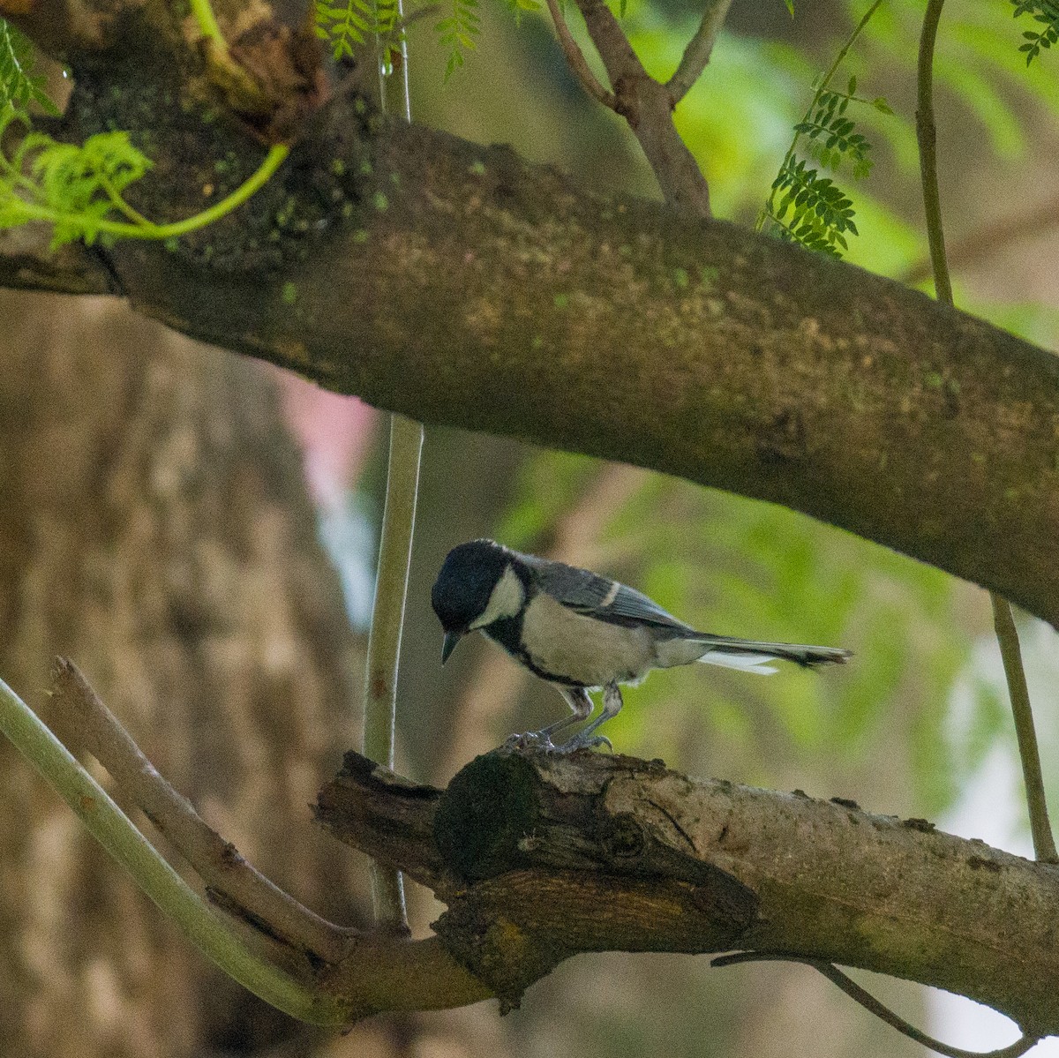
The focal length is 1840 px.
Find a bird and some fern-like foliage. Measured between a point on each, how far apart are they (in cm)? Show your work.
Bird: at (582, 634), depth ≈ 64.2 cm
Fern-like foliage: at (806, 185), depth ≈ 49.1 cm
Difference across the image ≈ 14.0 cm
Depth difference = 64.2 - 49.1 = 15.1 cm
Straight-line distance = √(difference across the image² + depth difference²) = √(14.0² + 15.1²) = 20.6 cm
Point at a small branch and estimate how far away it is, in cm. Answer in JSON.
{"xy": [393, 559], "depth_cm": 53.8}
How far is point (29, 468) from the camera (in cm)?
86.5
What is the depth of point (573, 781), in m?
0.472
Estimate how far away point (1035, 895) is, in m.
0.478
